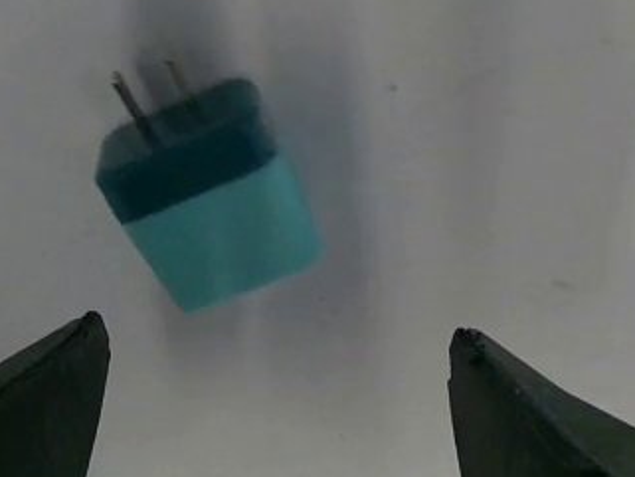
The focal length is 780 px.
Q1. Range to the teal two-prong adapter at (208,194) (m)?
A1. 0.174

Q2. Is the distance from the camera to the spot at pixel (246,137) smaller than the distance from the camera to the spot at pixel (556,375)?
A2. Yes

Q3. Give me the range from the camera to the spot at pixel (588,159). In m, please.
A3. 0.217

